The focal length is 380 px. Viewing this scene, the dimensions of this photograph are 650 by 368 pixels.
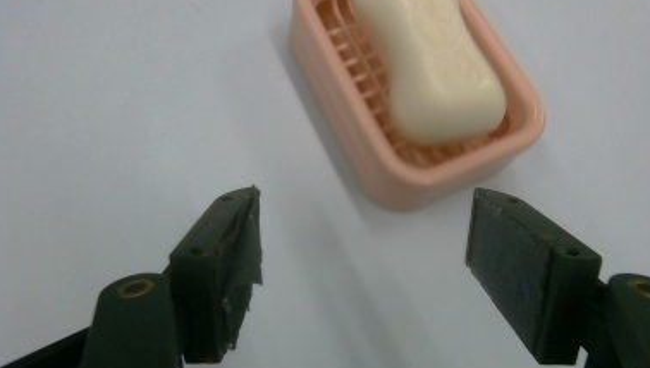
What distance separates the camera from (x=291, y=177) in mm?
175

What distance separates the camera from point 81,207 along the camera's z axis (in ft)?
0.527

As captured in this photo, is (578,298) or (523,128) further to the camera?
(523,128)

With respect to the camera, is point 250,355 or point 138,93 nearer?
point 250,355

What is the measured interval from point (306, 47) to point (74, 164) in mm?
117

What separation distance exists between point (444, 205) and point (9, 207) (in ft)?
0.628

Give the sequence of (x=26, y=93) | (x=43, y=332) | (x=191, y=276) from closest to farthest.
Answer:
(x=191, y=276) < (x=43, y=332) < (x=26, y=93)

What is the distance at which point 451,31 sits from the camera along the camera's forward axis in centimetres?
15.3

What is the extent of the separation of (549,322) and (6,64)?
0.236 meters

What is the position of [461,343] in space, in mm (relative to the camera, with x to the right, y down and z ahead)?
(59, 69, 160)

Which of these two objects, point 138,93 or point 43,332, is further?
point 138,93

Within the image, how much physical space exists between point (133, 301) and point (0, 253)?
0.439 feet

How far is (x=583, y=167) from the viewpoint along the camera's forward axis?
19.5 cm

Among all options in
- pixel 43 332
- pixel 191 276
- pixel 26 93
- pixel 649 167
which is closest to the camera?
pixel 191 276

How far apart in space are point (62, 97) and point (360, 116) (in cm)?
13.9

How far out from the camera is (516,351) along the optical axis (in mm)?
162

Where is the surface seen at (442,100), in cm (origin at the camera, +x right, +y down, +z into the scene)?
(4.6, -3.2, 14.4)

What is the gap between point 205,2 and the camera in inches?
7.89

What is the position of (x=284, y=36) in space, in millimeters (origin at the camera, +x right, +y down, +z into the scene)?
(-21, -78, 199)

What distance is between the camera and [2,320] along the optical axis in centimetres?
14.4

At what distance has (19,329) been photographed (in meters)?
0.144

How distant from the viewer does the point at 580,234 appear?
183 mm

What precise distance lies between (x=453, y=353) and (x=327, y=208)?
0.083 metres
